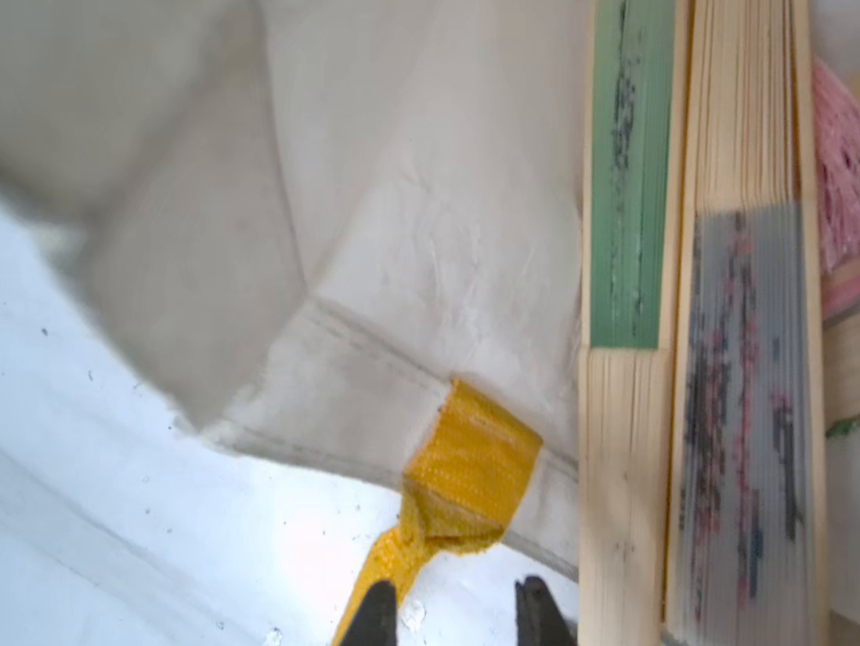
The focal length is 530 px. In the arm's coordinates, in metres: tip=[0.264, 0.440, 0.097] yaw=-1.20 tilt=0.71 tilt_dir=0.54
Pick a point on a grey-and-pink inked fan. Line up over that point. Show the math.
Grey-and-pink inked fan: pixel (742, 422)
Going straight down, the gripper lands at: (487, 552)
Offset right in the picture ≈ 0.059 m
Offset up in the picture ≈ 0.032 m
Picture right, in the arm's axes = (cos(yaw), sin(yaw)) = (cos(-1.20), sin(-1.20)) = (0.362, -0.932)
Picture up, in the arm's axes = (-sin(yaw), cos(yaw)) = (0.932, 0.362)
Move = offset right · picture right + offset up · picture up = 0.059 · (0.362, -0.932) + 0.032 · (0.932, 0.362) = (0.051, -0.043) m
Target = tip + move = (0.264, 0.440) + (0.051, -0.043) = (0.315, 0.397) m
Length of the move = √(0.051² + (-0.043)²) = 0.067 m
Lined up already (within 0.02 m)? 0.067 ≥ 0.02, so no
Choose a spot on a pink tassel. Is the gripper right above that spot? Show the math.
Pink tassel: pixel (857, 187)
Going straight down, the gripper lands at: (487, 552)
Offset right in the picture ≈ 0.093 m
Offset up in the picture ≈ 0.085 m
Picture right, in the arm's axes = (cos(yaw), sin(yaw)) = (cos(-1.20), sin(-1.20)) = (0.362, -0.932)
Picture up, in the arm's axes = (-sin(yaw), cos(yaw)) = (0.932, 0.362)
Move = offset right · picture right + offset up · picture up = 0.093 · (0.362, -0.932) + 0.085 · (0.932, 0.362) = (0.113, -0.056) m
Target = tip + move = (0.264, 0.440) + (0.113, -0.056) = (0.377, 0.384) m
Length of the move = √(0.113² + (-0.056)²) = 0.126 m
Lined up (within 0.02 m)? 0.126 ≥ 0.02, so no
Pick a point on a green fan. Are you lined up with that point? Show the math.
Green fan: pixel (632, 164)
Going straight down, the gripper lands at: (487, 552)
Offset right in the picture ≈ 0.039 m
Offset up in the picture ≈ 0.092 m
Picture right, in the arm's axes = (cos(yaw), sin(yaw)) = (cos(-1.20), sin(-1.20)) = (0.362, -0.932)
Picture up, in the arm's axes = (-sin(yaw), cos(yaw)) = (0.932, 0.362)
Move = offset right · picture right + offset up · picture up = 0.039 · (0.362, -0.932) + 0.092 · (0.932, 0.362) = (0.100, -0.003) m
Target = tip + move = (0.264, 0.440) + (0.100, -0.003) = (0.364, 0.437) m
Length of the move = √(0.100² + (-0.003)²) = 0.100 m
Lined up (within 0.02 m)? 0.100 ≥ 0.02, so no
